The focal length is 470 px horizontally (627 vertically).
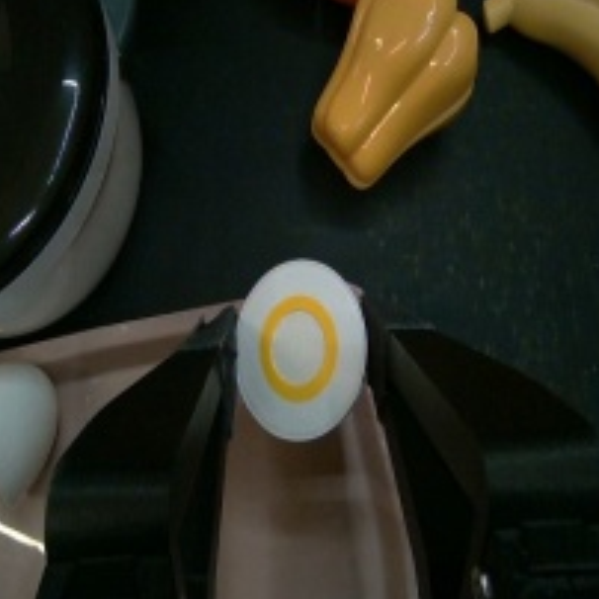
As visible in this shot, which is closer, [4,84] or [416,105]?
[4,84]

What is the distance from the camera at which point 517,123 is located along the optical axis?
0.201 meters

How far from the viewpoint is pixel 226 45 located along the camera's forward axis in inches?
8.08

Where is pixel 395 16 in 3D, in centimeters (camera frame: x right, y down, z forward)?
(3.4, -7.4, 16.0)

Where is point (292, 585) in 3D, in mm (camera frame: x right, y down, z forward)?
(-3, 75, 166)

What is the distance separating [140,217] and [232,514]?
0.313ft

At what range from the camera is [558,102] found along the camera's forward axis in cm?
20.3

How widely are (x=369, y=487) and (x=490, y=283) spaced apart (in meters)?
0.077

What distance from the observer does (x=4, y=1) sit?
13.0 centimetres

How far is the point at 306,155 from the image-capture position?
0.643ft

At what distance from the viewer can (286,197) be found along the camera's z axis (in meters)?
0.192

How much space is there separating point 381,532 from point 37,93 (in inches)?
6.08

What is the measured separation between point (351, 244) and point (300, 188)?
0.027m

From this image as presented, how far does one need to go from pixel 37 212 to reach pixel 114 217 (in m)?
0.042

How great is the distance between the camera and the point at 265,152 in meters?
0.196

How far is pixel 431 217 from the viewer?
192mm

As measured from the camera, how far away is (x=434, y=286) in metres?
0.187

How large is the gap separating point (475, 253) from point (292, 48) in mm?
103

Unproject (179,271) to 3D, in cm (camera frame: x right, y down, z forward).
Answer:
(-4.8, -0.9, 18.5)

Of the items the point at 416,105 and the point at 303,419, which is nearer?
the point at 303,419

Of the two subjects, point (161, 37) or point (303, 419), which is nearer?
point (303, 419)
